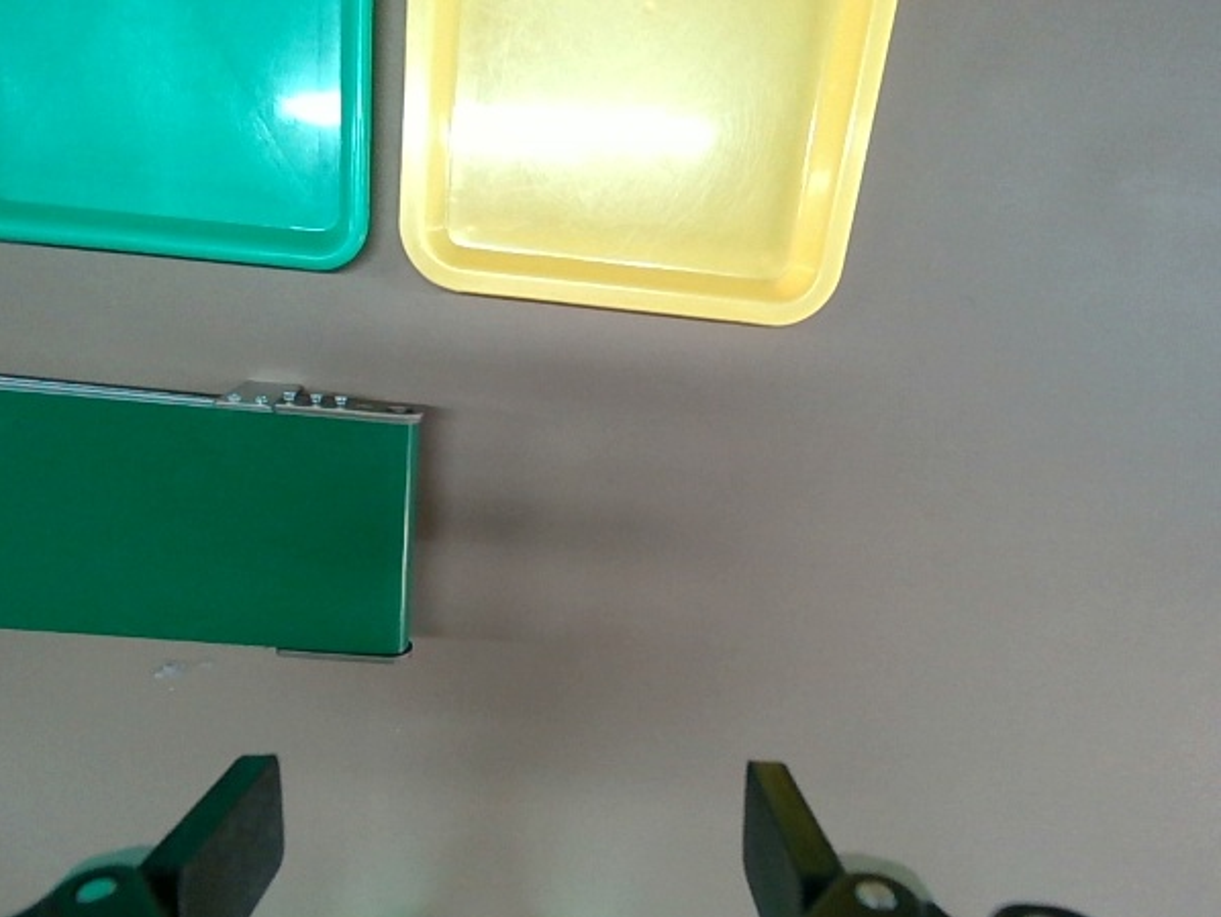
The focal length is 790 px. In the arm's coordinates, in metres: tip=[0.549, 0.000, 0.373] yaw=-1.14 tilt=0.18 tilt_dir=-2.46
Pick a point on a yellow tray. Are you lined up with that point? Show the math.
Yellow tray: at (629, 154)
Where the gripper would land: (524, 422)
Error right in the image ~ 0.068 m
Error up in the image ~ 0.163 m
Image right, in the arm's axes = (cos(yaw), sin(yaw)) = (cos(-1.14), sin(-1.14)) = (0.418, -0.909)
Image up, in the arm's axes = (-sin(yaw), cos(yaw)) = (0.909, 0.418)
Move = error right * image right + error up * image up = 0.068 * (0.418, -0.909) + 0.163 * (0.909, 0.418) = (0.177, 0.006) m
New position = tip + move = (0.549, 0.000) + (0.177, 0.006) = (0.726, 0.006) m
Distance to move = sqrt(0.177**2 + 0.006**2) = 0.177 m
Lined up (within 0.02 m)? 0.177 >= 0.02, so no
